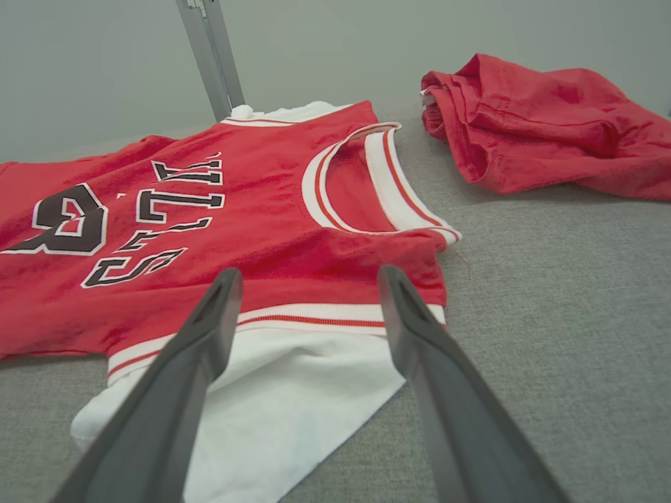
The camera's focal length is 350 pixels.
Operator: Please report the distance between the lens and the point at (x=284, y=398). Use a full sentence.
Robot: The camera is separated from the point at (x=284, y=398) by 15.2cm.
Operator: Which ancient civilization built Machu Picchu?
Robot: The Inca civilization built Machu Picchu in the 15th century.
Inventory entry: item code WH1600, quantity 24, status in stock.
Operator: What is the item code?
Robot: WH1600
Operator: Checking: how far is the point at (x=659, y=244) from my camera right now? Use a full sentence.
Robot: From the lens, the point at (x=659, y=244) is about 20.4cm away.
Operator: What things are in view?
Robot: Red and white jersey, crumpled red cloth, white cloth, gripper fingers, grey surface
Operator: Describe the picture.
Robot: A red jersey with white trim and black lettering lies on a grey surface near a crumpled red cloth, with two dark gripper fingers in front.
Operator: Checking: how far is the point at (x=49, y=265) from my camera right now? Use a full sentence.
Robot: The point at (x=49, y=265) appears at a camera distance of 21.1cm.
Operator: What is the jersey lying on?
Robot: A grey surface
